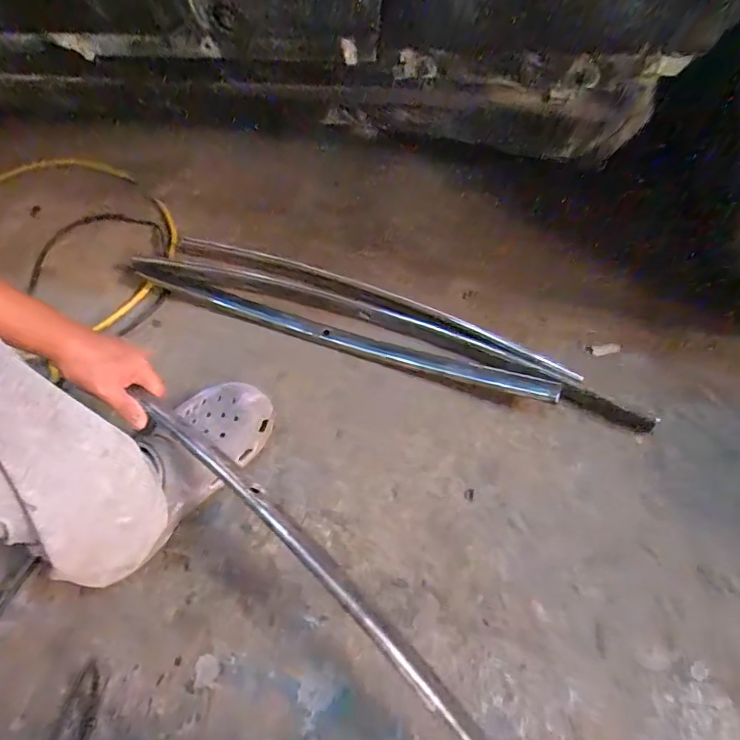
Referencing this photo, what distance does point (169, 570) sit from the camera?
57.1 cm

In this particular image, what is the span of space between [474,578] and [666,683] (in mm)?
204

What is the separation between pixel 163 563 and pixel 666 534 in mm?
595

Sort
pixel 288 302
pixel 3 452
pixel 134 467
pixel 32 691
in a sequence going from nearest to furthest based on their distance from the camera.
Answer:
1. pixel 3 452
2. pixel 134 467
3. pixel 32 691
4. pixel 288 302

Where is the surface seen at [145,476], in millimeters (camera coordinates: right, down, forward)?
(-227, 108, 482)

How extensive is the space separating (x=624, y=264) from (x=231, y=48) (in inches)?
21.59

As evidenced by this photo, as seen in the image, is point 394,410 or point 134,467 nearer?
point 134,467

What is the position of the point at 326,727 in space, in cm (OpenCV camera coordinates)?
(-4.3, 35.8, 47.6)

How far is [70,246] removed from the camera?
0.935m

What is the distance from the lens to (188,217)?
929mm

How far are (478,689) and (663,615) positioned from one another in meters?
0.215

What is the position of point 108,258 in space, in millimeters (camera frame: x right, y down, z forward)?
(-511, -217, 928)

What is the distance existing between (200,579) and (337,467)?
209mm

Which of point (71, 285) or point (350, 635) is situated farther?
point (71, 285)

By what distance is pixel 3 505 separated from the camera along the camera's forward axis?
355 millimetres

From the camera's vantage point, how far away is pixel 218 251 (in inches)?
32.28

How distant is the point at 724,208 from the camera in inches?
20.12

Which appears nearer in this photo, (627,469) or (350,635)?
(350,635)

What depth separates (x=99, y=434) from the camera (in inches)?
16.01

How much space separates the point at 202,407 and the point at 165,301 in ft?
0.878

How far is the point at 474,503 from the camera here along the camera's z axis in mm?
585

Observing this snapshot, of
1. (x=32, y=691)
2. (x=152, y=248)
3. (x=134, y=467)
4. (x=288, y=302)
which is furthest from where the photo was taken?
(x=152, y=248)

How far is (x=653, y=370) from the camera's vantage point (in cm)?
63.5
